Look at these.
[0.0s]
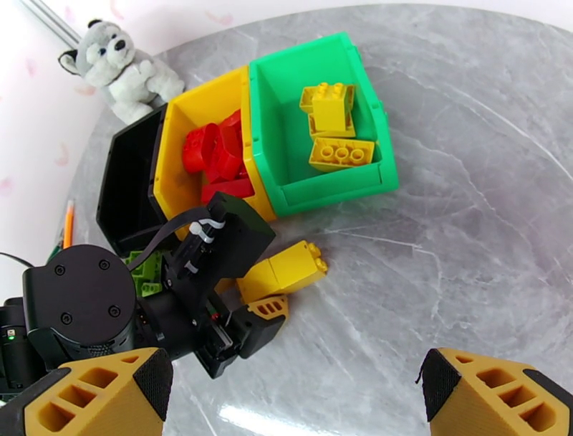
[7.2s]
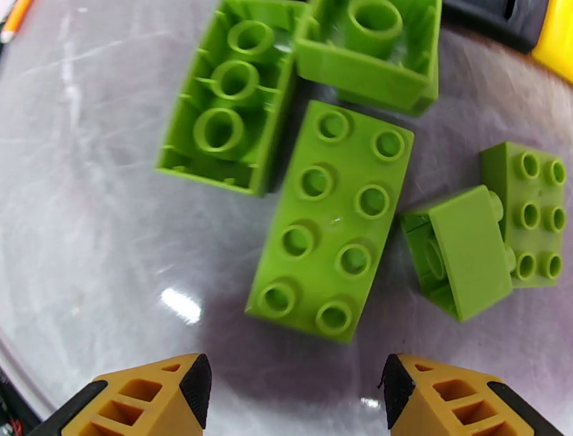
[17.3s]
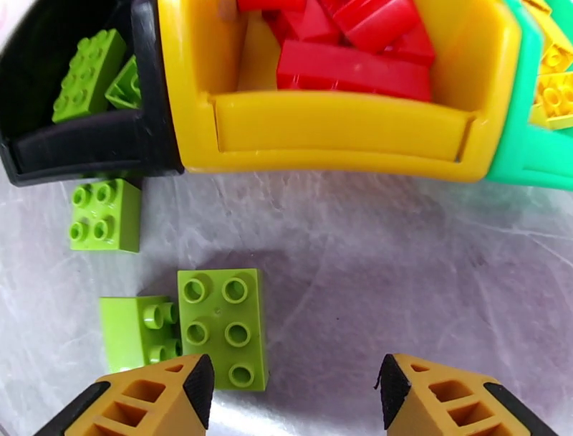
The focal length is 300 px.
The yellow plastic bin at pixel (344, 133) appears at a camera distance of 9.8 cm.
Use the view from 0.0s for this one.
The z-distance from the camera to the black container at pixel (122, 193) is 38.3 cm.
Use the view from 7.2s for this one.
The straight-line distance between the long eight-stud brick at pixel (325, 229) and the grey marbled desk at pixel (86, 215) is 10.2 cm.
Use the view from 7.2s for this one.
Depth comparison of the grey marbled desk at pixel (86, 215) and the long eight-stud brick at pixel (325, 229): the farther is the grey marbled desk.
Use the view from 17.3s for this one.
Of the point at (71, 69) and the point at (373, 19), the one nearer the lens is the point at (373, 19).
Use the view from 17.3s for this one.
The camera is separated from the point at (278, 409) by 11.6 cm.
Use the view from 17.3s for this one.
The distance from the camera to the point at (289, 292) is 12.6 cm.
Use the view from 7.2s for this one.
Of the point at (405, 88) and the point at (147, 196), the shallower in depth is the point at (405, 88).
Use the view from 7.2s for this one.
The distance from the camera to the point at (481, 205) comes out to 6.6 cm.
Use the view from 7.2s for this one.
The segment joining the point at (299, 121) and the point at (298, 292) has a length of 5.6 cm.
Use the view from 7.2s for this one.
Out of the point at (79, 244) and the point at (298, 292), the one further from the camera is the point at (79, 244).
